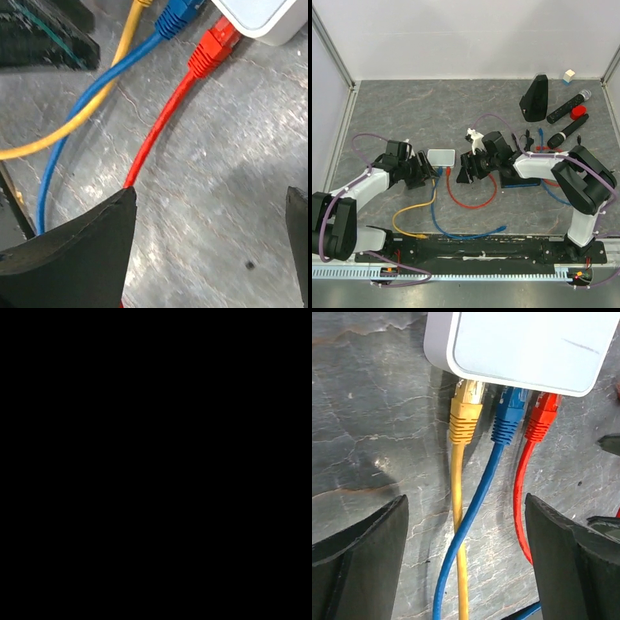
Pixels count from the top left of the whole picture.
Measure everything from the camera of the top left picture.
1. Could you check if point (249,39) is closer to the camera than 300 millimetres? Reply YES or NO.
YES
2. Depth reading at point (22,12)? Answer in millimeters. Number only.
150
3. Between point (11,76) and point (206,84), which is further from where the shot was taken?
point (11,76)
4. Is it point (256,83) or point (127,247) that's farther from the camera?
point (256,83)
